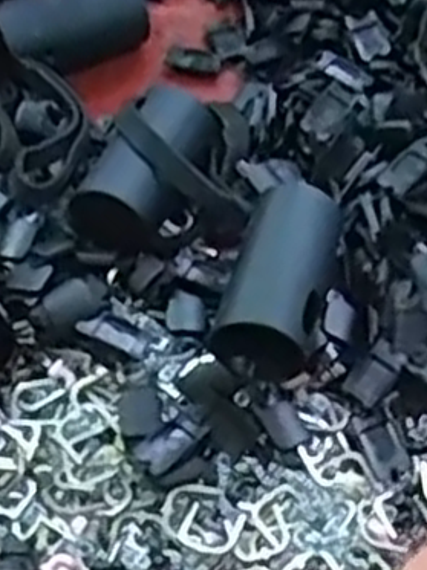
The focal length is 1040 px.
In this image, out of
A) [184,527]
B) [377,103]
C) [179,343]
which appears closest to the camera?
[184,527]

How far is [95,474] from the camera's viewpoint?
1.093 ft

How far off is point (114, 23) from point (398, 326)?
17.8cm

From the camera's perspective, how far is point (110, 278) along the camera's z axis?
0.370 metres

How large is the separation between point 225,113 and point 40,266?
0.103m

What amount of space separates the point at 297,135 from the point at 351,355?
9.8cm

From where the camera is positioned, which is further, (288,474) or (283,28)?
(283,28)

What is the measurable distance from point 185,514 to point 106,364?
0.059 metres

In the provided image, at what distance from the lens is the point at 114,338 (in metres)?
0.348

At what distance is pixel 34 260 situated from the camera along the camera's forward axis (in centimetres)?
37.0

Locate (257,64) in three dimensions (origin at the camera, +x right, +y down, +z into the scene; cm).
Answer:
(1.9, -9.1, 44.4)

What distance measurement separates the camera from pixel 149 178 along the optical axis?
37.0 centimetres

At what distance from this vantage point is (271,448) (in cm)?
33.4

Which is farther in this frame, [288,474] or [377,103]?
[377,103]

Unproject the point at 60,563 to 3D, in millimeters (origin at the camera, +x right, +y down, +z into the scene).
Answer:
(-47, 85, 317)

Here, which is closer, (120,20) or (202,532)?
(202,532)

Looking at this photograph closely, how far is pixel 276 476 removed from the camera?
1.084ft

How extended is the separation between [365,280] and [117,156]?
0.097 meters

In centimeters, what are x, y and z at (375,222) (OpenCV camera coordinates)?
(5.7, -2.2, 36.8)

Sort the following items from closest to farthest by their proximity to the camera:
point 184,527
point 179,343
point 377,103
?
point 184,527, point 179,343, point 377,103

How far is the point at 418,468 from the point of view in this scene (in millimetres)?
330

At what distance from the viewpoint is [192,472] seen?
333 millimetres

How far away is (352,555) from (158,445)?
0.070 metres
